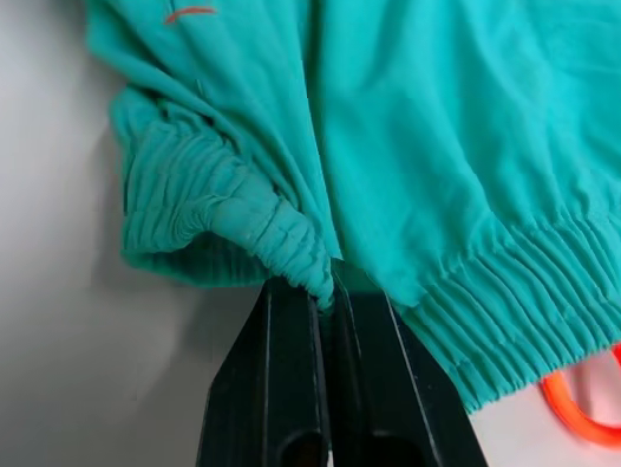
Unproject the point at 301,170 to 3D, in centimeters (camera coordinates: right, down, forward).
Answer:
(-0.2, -1.2, 8.8)

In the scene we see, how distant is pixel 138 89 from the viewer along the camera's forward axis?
0.092 meters

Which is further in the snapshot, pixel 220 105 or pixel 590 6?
pixel 590 6

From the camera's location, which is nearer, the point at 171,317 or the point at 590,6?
the point at 171,317

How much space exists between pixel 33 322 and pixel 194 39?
67 millimetres

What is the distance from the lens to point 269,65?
0.093 m

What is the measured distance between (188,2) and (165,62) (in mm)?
13

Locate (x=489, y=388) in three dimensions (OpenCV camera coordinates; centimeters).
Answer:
(3.5, 3.0, 9.3)

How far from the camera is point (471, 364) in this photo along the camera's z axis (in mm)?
94

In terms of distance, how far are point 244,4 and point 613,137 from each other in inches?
3.98

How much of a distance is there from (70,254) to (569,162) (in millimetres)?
119

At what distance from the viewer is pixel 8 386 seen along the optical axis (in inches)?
3.53

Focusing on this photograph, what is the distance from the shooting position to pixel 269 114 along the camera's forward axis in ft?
0.294

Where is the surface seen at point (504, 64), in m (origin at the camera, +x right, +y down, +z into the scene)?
(0.051, -0.044, 0.121)

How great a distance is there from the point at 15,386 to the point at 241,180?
62 millimetres

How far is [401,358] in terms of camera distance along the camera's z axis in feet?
0.219

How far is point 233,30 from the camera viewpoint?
92 mm

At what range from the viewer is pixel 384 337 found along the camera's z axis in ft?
0.226

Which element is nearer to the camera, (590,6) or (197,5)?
(197,5)

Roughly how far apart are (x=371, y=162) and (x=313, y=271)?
41mm

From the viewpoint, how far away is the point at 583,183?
11.2 cm
